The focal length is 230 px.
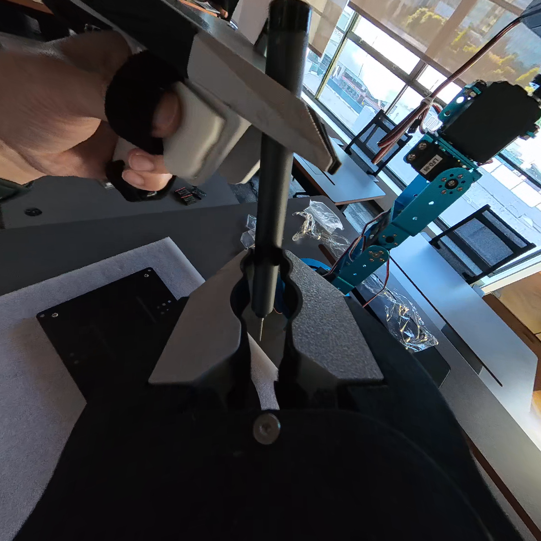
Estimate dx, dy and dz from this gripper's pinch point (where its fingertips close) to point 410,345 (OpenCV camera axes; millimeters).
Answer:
(291, 169, 316)

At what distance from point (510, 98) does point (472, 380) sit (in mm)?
563

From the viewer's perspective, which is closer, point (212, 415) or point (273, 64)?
point (212, 415)

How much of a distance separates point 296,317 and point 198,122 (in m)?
0.094

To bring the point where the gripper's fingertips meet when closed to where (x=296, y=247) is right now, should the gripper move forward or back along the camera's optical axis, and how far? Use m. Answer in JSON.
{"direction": "forward", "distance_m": 0.350}

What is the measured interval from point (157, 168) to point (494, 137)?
0.785ft

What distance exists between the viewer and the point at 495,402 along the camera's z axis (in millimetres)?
481

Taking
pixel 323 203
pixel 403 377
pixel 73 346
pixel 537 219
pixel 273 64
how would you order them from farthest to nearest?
pixel 537 219, pixel 323 203, pixel 73 346, pixel 273 64, pixel 403 377

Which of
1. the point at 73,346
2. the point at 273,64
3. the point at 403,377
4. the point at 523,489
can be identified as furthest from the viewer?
the point at 523,489

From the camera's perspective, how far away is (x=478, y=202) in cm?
263.3

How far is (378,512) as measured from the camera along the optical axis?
39 mm

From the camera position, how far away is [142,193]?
16.4 cm

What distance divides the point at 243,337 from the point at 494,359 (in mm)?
1773

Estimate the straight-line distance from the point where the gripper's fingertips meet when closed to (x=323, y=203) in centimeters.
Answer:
55.1

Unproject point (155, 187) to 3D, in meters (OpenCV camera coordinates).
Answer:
(-0.081, -0.058, 0.160)

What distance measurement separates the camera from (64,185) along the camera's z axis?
2.472 feet

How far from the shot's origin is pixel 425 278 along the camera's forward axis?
4.736 ft

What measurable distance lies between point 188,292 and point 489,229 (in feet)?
7.830

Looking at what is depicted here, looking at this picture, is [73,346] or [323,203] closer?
[73,346]

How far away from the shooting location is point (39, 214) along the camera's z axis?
66.7 cm

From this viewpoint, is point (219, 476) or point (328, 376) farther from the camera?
point (328, 376)

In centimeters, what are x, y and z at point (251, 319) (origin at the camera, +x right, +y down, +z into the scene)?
(-3.1, 7.9, 36.4)

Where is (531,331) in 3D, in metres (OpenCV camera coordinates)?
(2.400, 0.563, 2.087)

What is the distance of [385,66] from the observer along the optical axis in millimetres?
2927

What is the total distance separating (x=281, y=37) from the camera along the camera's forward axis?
3.33 inches

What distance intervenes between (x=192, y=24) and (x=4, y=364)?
33.2 centimetres

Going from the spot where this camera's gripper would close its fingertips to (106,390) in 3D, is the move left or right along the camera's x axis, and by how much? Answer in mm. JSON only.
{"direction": "left", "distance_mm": 43}
